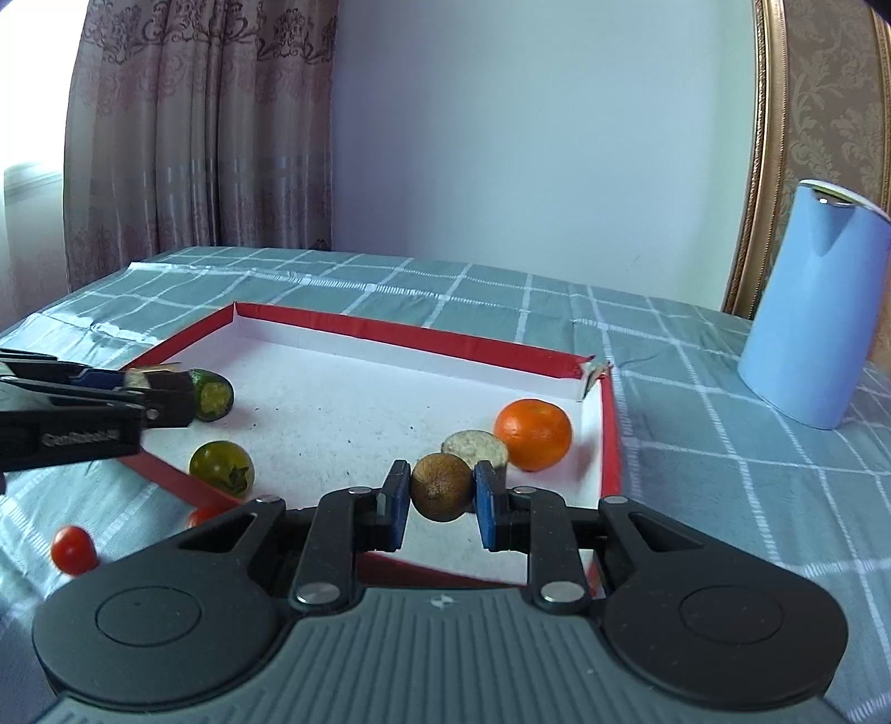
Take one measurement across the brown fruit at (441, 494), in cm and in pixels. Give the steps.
True span ≈ 2.2 cm
Edge pixels: (441, 453), (441, 521)
Apparent span = 521 − 453 = 68 px
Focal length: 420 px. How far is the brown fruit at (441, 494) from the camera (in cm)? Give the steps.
Distance from the camera = focal length × true span / apparent span = 420 × 2.2 / 68 = 13.6 cm
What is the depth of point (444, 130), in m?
1.024
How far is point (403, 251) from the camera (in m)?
1.246
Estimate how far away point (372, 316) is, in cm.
41.6
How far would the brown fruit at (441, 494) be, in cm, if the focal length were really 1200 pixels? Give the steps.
Distance from the camera = focal length × true span / apparent span = 1200 × 2.2 / 68 = 38.8 cm
